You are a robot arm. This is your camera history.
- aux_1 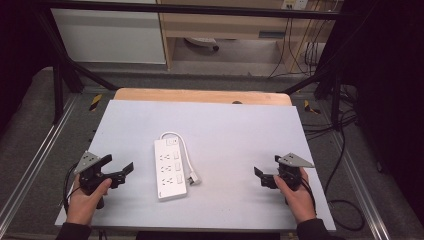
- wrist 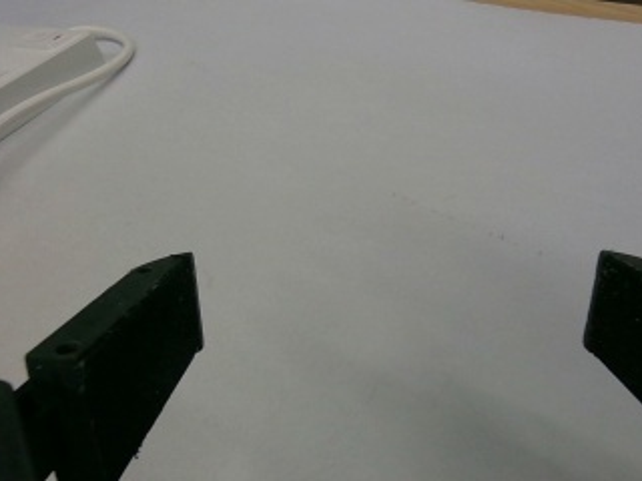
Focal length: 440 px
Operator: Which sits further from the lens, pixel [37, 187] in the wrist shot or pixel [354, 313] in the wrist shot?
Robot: pixel [37, 187] in the wrist shot
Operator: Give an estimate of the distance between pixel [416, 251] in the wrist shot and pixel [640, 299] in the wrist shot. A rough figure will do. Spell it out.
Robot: nine centimetres
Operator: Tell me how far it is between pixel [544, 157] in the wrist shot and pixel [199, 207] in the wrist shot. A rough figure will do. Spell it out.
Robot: sixteen centimetres
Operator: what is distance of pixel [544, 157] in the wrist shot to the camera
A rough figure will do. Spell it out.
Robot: twenty centimetres
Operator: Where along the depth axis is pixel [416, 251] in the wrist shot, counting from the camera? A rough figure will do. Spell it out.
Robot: seventeen centimetres
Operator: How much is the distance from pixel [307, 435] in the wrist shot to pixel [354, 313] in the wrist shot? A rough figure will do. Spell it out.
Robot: four centimetres
